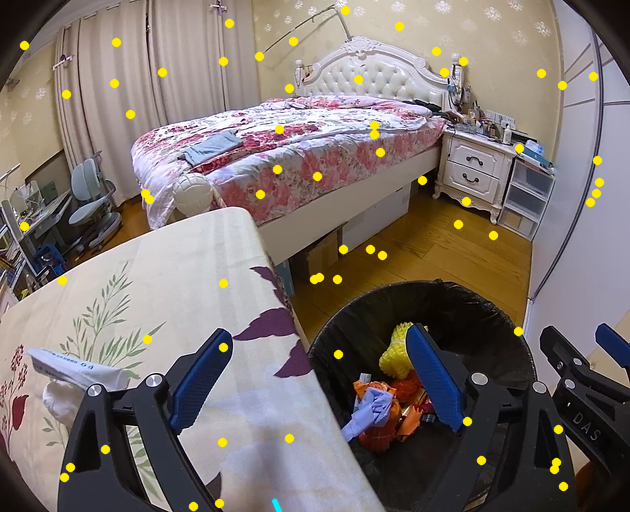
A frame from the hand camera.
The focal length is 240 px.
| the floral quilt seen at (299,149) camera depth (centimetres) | 66.1 |
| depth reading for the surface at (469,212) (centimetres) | 148.4 |
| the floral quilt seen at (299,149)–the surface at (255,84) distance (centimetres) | 278.0 |
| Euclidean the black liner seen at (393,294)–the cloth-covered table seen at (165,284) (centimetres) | 26.7 |
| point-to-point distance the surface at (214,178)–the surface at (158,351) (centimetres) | 48.3 |
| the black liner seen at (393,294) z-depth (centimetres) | 29.3 |
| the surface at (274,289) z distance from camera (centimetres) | 21.3 |
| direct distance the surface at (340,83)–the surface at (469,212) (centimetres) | 174.4 |
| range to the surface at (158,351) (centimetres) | 15.8 |
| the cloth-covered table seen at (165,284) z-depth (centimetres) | 21.7 |
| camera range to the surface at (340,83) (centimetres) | 192.4 |
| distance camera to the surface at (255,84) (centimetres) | 243.6 |
